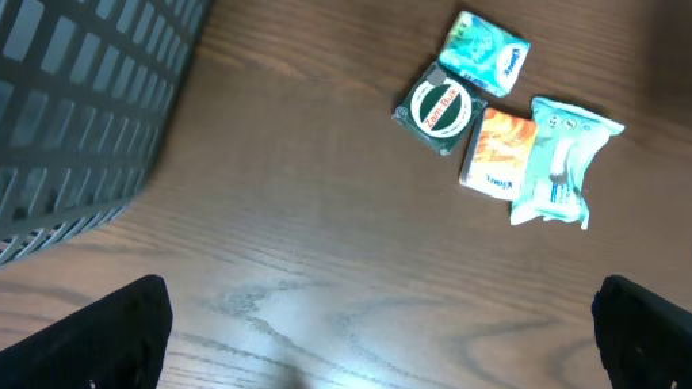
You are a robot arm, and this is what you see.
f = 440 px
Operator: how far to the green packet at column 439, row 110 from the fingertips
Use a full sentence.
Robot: Distance from the claw tips to the green packet at column 439, row 110 is estimated at 31.9 cm.
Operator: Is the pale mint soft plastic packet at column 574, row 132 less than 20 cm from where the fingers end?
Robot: no
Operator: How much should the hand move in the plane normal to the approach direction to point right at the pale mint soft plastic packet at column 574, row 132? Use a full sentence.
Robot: The sideways and vertical offset from the gripper's axis to the pale mint soft plastic packet at column 574, row 132 is 17.9 cm right and 9.2 cm down.
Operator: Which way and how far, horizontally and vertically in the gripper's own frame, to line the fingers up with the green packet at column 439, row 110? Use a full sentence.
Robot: The sideways and vertical offset from the gripper's axis to the green packet at column 439, row 110 is 5.6 cm right and 7.5 cm down.
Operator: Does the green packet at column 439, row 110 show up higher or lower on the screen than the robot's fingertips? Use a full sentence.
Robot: The green packet at column 439, row 110 is higher in the 2D image.
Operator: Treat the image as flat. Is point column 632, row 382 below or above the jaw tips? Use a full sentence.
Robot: In the image, point column 632, row 382 is below the jaw tips.
